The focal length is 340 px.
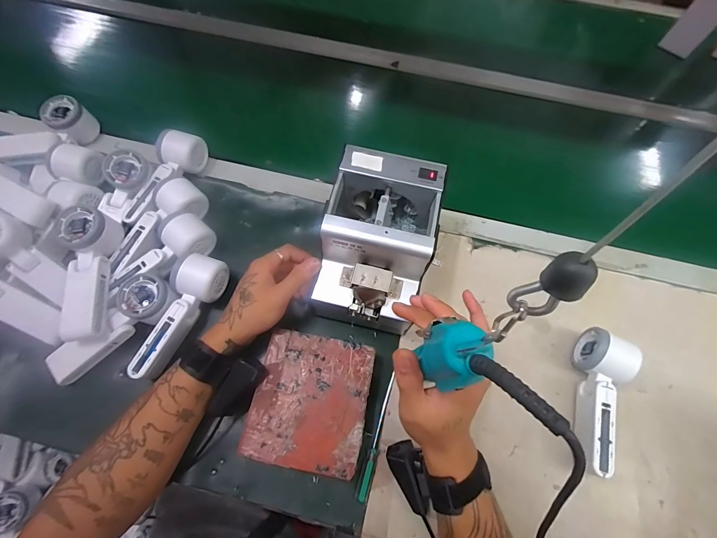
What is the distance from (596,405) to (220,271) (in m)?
0.49

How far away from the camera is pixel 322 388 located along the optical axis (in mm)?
400

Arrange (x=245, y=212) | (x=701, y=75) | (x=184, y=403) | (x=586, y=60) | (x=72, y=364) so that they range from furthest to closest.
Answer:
(x=586, y=60)
(x=701, y=75)
(x=245, y=212)
(x=72, y=364)
(x=184, y=403)

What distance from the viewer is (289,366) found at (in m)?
0.41

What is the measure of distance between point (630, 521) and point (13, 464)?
3.011 ft

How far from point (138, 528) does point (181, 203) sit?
546 mm

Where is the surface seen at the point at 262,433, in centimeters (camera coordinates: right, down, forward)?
(-10.5, 18.1, 37.6)

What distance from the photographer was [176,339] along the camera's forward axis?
42.9cm

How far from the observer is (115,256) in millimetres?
448

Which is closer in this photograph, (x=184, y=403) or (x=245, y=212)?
(x=184, y=403)

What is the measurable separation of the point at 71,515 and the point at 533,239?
633 mm

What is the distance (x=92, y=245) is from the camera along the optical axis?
0.42 metres

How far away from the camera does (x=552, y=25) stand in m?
0.89

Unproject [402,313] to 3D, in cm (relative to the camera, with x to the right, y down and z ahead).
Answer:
(4.3, 4.3, 33.6)

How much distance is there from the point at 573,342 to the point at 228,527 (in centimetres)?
54.5

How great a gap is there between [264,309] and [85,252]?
0.23m

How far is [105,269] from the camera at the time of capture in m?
0.43

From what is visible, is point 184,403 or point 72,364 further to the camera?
point 72,364

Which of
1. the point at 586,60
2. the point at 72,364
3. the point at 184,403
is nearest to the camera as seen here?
the point at 184,403

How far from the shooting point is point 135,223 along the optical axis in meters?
0.47

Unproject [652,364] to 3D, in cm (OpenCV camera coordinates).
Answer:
(39.2, 12.7, 45.7)

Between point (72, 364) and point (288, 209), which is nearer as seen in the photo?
point (72, 364)

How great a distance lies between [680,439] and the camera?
420 mm
